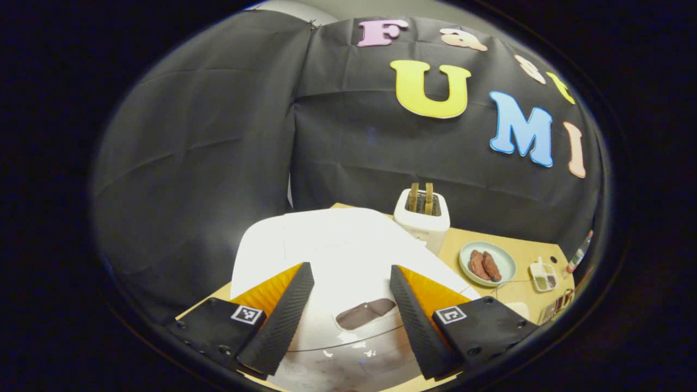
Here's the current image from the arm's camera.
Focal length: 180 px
Query: Depth reading at the spot at <218, 167> (centimetres)? Just the number.
Result: 46.1
Query: Would the spot at <227, 135> be farther from the viewpoint than the spot at <354, 192>? True or false?
Result: False
Query: Of the spot at <493, 179> and the spot at <442, 295>, which sits deeper in the scene?
Result: spot at <493, 179>
